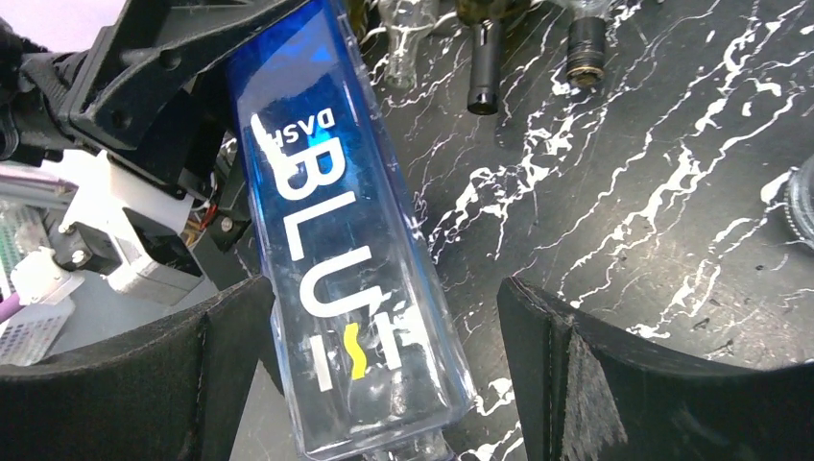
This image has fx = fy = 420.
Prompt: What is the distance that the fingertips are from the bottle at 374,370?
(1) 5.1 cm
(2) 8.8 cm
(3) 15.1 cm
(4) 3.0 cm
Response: (4) 3.0 cm

